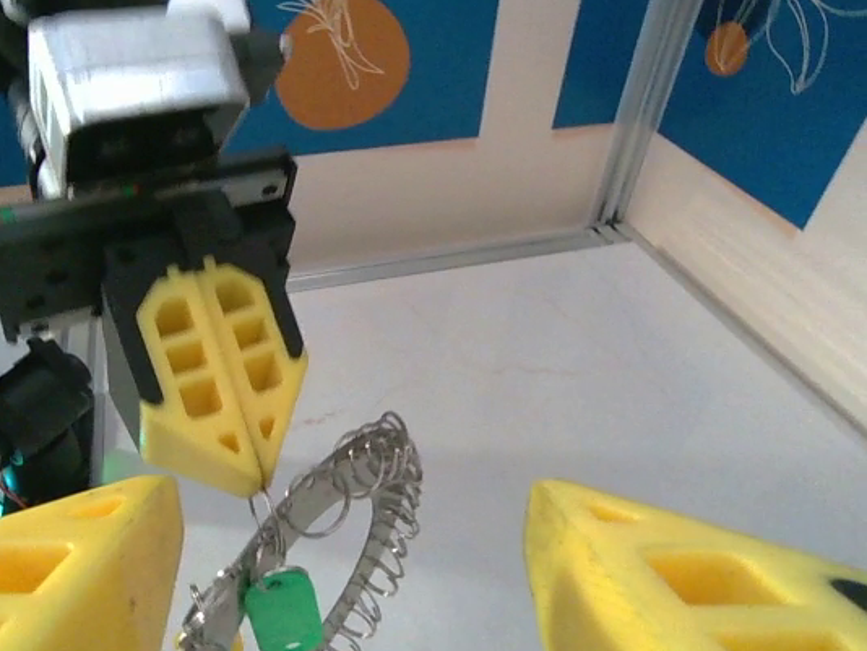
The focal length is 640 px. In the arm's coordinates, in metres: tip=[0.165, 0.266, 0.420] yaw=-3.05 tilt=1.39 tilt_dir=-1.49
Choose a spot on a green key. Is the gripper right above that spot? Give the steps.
Green key: at (278, 612)
Spot straight below the gripper: below the image
Error right in the image ~ -0.016 m
Error up in the image ~ 0.033 m
Image right, in the arm's axes = (cos(yaw), sin(yaw)) = (cos(-3.05), sin(-3.05)) = (-0.996, -0.091)
Image up, in the arm's axes = (-sin(yaw), cos(yaw)) = (0.091, -0.996)
Move = error right * image right + error up * image up = -0.016 * (-0.996, -0.091) + 0.033 * (0.091, -0.996) = (0.019, -0.031) m
New position = tip + move = (0.165, 0.266) + (0.019, -0.031) = (0.184, 0.235) m
Length of the move = sqrt(0.019**2 + (-0.031)**2) = 0.036 m
Lined up (within 0.02 m)? 0.036 >= 0.02, so no
